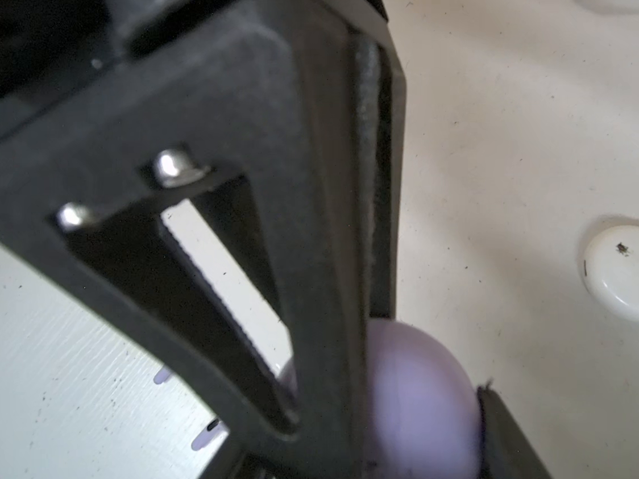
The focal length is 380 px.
Can you tell how far the lilac charging case at 428,428 is from the camera? 80 millimeters.
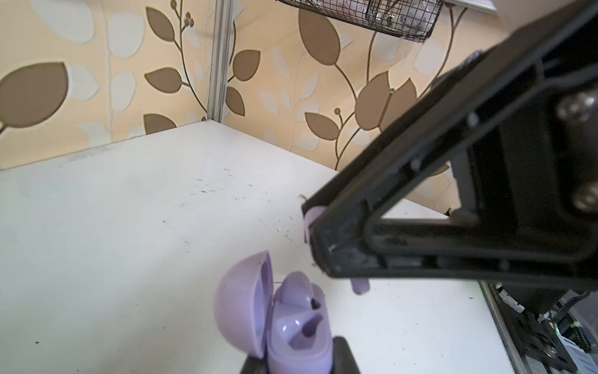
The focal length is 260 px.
Can you tell how far the purple case at 300,354 is from the camera? 72 millimeters.
